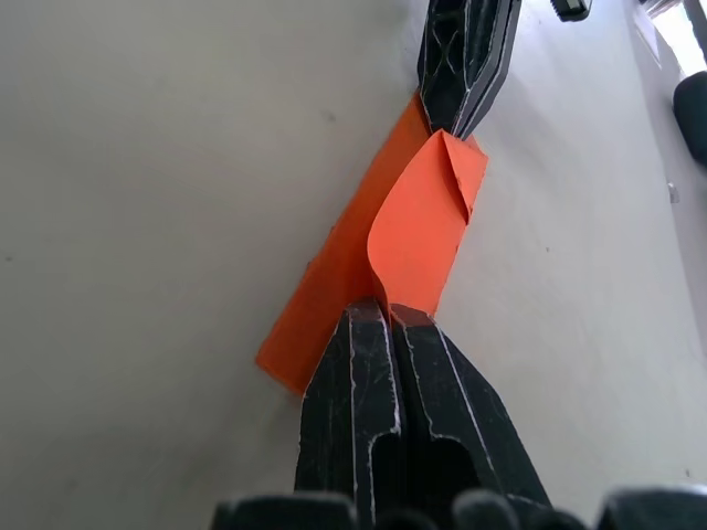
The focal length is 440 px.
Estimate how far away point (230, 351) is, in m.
0.088
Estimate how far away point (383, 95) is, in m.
0.148
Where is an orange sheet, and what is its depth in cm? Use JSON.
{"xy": [367, 264], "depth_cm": 11.4}
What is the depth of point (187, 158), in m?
0.094
